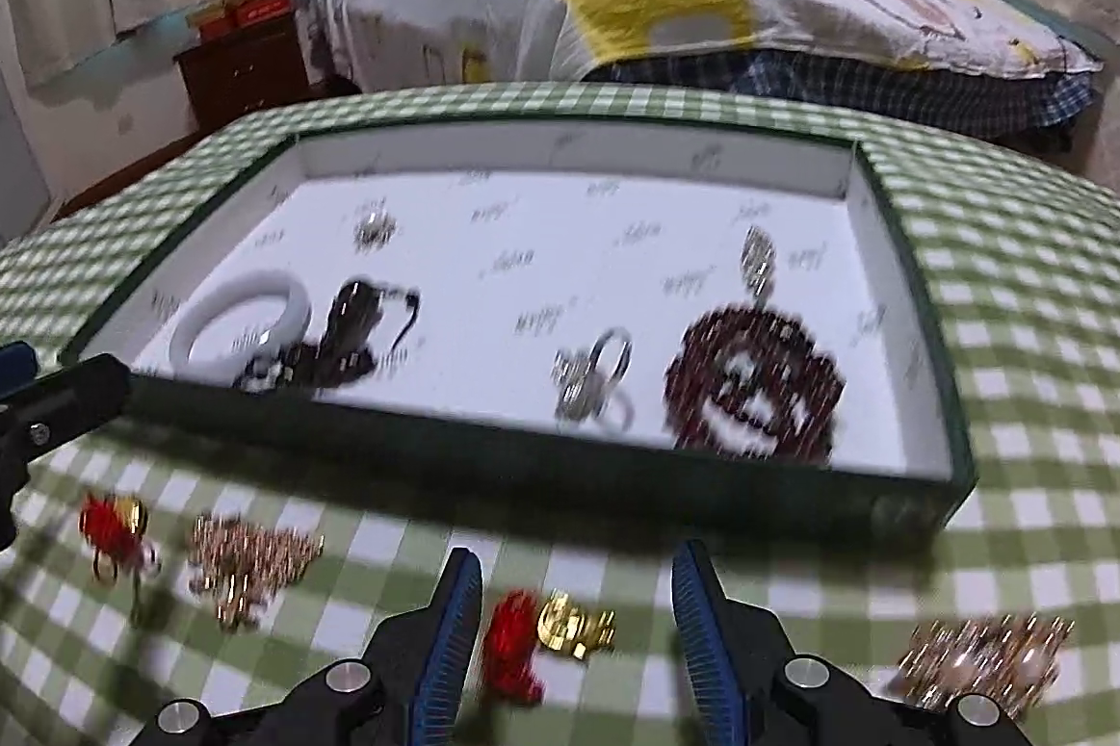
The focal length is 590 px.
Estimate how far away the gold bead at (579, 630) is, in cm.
14.2
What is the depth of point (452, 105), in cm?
45.4
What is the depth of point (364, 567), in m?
0.154
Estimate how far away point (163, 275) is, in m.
0.234
